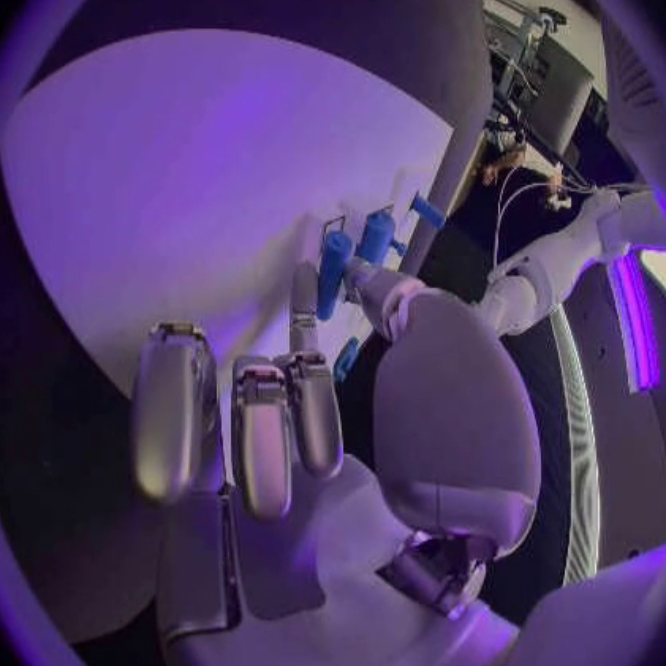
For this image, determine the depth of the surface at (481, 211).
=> 1964 millimeters
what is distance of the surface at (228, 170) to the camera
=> 64 millimeters
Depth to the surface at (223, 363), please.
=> 118 millimeters
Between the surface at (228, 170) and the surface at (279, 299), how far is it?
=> 76 millimeters
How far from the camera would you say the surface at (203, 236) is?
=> 70 millimeters
